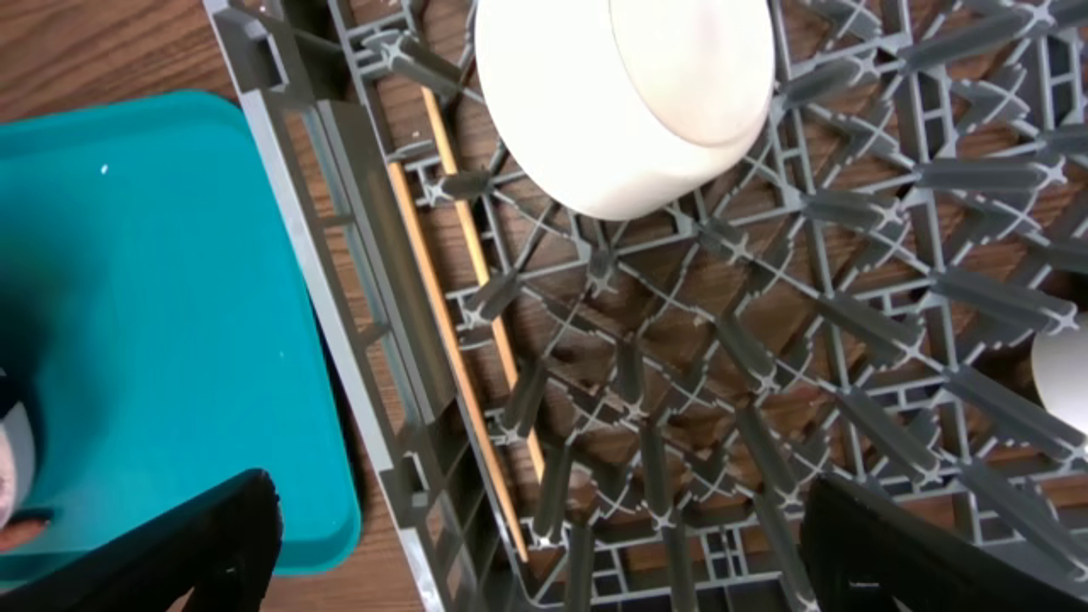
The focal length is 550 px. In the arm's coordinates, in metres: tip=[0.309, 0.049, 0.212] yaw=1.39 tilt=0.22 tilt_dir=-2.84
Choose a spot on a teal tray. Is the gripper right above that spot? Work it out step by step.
Teal tray: pixel (160, 340)
Going straight down, the gripper lands at: (582, 279)
Error right in the image ~ -0.270 m
Error up in the image ~ -0.051 m
Image right, in the arm's axes = (cos(yaw), sin(yaw)) = (cos(1.39), sin(1.39)) = (0.180, 0.984)
Image up, in the arm's axes = (-sin(yaw), cos(yaw)) = (-0.984, 0.180)
Move = error right * image right + error up * image up = -0.270 * (0.180, 0.984) + (-0.051) * (-0.984, 0.180) = (0.002, -0.275) m
Goal = tip + move = (0.309, 0.049) + (0.002, -0.275) = (0.311, -0.226) m
Distance to move = sqrt(0.002**2 + (-0.275)**2) = 0.275 m
Lined up (within 0.02 m)? 0.275 >= 0.02, so no
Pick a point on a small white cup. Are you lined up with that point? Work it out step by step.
Small white cup: pixel (629, 82)
Going straight down, the gripper lands at: (582, 279)
Error right in the image ~ 0.017 m
Error up in the image ~ 0.083 m
Image right, in the arm's axes = (cos(yaw), sin(yaw)) = (cos(1.39), sin(1.39)) = (0.180, 0.984)
Image up, in the arm's axes = (-sin(yaw), cos(yaw)) = (-0.984, 0.180)
Move = error right * image right + error up * image up = 0.017 * (0.180, 0.984) + 0.083 * (-0.984, 0.180) = (-0.079, 0.032) m
Goal = tip + move = (0.309, 0.049) + (-0.079, 0.032) = (0.230, 0.081) m
Distance to move = sqrt((-0.079)**2 + 0.032**2) = 0.085 m
Lined up (within 0.02 m)? 0.085 >= 0.02, so no
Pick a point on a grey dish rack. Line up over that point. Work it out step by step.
Grey dish rack: pixel (311, 58)
Going straight down, the gripper lands at: (582, 279)
Error right in the image ~ -0.125 m
Error up in the image ~ 0.106 m
Image right, in the arm's axes = (cos(yaw), sin(yaw)) = (cos(1.39), sin(1.39)) = (0.180, 0.984)
Image up, in the arm's axes = (-sin(yaw), cos(yaw)) = (-0.984, 0.180)
Move = error right * image right + error up * image up = -0.125 * (0.180, 0.984) + 0.106 * (-0.984, 0.180) = (-0.127, -0.104) m
Goal = tip + move = (0.309, 0.049) + (-0.127, -0.104) = (0.182, -0.055) m
Distance to move = sqrt((-0.127)**2 + (-0.104)**2) = 0.164 m
Lined up to begin with (within 0.02 m)? 0.164 >= 0.02, so no
